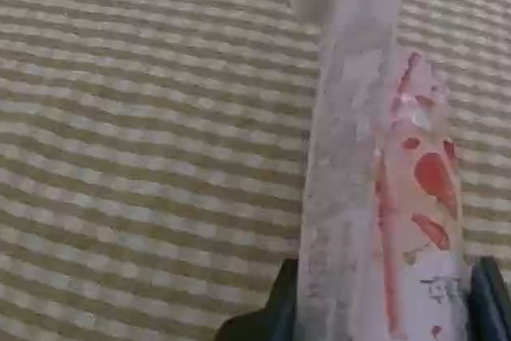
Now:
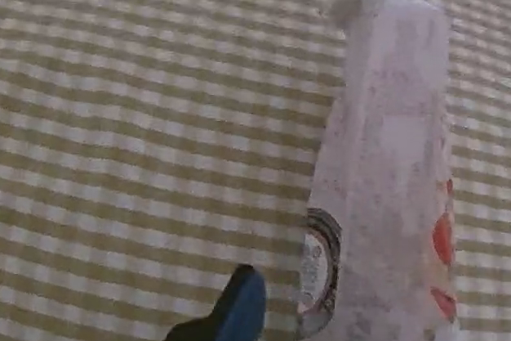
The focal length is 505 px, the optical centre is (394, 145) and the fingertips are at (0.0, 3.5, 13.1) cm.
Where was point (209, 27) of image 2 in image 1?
[258, 56]
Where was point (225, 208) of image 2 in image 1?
[272, 230]
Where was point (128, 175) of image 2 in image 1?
[178, 197]
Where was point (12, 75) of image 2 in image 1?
[64, 102]
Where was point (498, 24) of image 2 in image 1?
out of view
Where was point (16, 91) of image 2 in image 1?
[68, 117]
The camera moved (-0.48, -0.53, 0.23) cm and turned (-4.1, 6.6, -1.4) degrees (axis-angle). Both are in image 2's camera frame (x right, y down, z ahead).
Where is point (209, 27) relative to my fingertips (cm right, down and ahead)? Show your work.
Match in image 1: (258, 56)
Lens distortion: too large to triangulate
Estimated depth ~ 19.1 cm
Right of the camera ~ -7.5 cm
Down from the camera ~ -4.8 cm
From the fingertips = (right, down, depth) - fingertips = (-7.5, -4.8, 19.1) - (0.0, 3.5, 13.1) = (-7.5, -8.3, 6.0) cm
Between the fingers? no
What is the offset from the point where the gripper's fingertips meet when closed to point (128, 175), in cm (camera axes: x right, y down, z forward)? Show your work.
Match in image 1: (178, 197)
Lens distortion: too large to triangulate
Estimated depth ~ 15.3 cm
Right of the camera ~ -9.0 cm
Down from the camera ~ 1.0 cm
From the fingertips = (right, down, depth) - fingertips = (-9.0, 1.0, 15.3) - (0.0, 3.5, 13.1) = (-9.0, -2.5, 2.2) cm
Between the fingers? no
